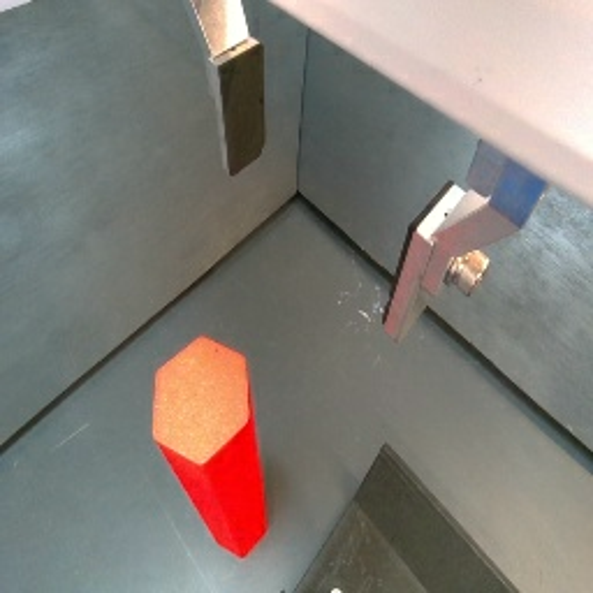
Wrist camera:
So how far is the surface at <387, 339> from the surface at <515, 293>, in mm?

Around 108 millimeters, point to point.

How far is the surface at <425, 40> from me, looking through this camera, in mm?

The camera is 68 millimeters from the surface at <425, 40>.

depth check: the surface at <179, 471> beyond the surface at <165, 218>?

No.

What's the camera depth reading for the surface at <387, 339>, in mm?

Looks like 332 millimeters.

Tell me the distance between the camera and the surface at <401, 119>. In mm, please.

349 millimeters or so.

